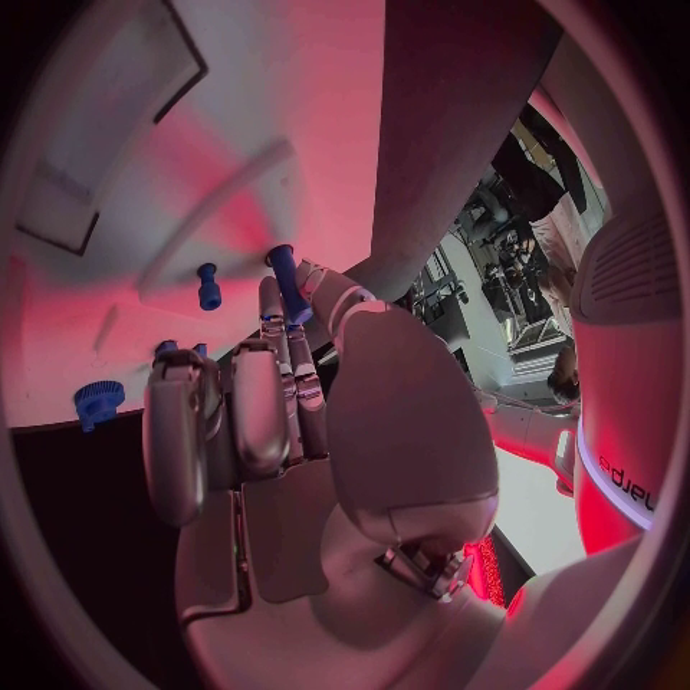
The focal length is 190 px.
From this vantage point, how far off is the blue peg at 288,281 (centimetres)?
I'd say 12.1 cm.
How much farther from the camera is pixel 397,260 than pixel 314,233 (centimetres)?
by 17.3 cm
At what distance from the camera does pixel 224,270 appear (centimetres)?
10.9 cm or so.
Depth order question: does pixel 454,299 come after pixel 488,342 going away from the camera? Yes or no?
no
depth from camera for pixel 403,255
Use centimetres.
It's 29.9 cm away.
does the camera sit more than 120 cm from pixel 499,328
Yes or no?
yes
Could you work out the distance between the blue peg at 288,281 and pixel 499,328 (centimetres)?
I get 368.8 cm.
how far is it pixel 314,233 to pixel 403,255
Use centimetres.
The distance is about 21.1 cm.
